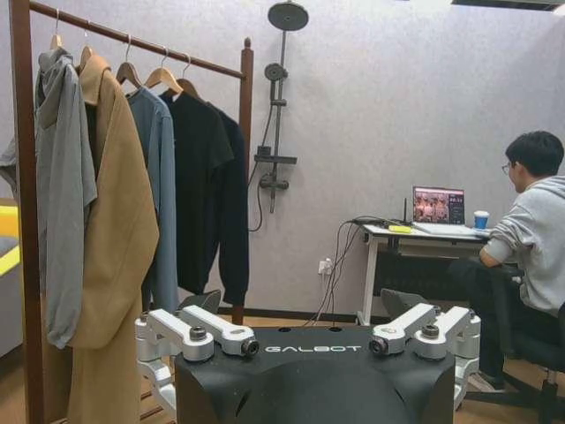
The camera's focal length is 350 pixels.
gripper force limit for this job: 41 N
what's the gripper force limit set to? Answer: 41 N
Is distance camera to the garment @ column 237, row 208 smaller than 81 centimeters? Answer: no
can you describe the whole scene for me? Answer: it's an indoor room with a wooden clothes rack on the left holding several garments, and a shower fixture mounted on a pale wall. on the right, someone in a grey hoodie sits by a desk with an open laptop and a blue cup. a dark robot body with white joints and the word galbot sits at the bottom.
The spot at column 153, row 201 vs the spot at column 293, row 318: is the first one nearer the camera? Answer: yes
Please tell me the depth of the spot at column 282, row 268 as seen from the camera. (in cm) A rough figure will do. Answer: 238 centimeters
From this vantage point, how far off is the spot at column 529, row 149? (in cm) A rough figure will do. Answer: 143 centimeters
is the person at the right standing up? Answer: no, they're sitting down
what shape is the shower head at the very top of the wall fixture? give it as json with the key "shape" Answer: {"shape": "round"}
